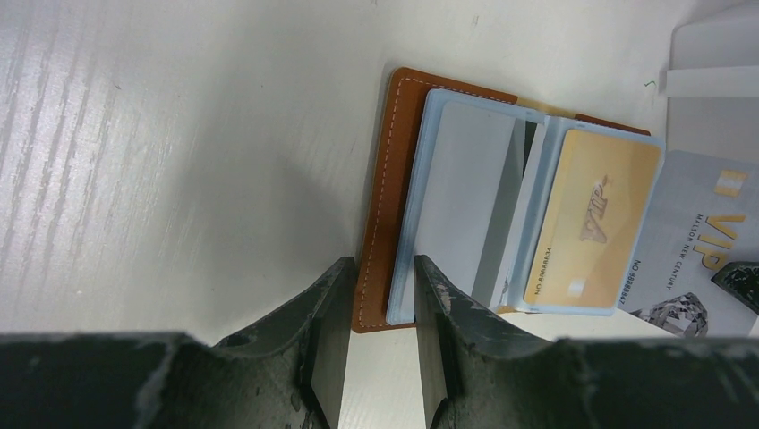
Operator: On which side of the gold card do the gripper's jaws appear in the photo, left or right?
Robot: Left.
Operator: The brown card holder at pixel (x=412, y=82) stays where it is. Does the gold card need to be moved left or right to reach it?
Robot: Left.
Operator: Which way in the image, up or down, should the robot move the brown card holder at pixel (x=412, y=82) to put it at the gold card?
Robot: Down.
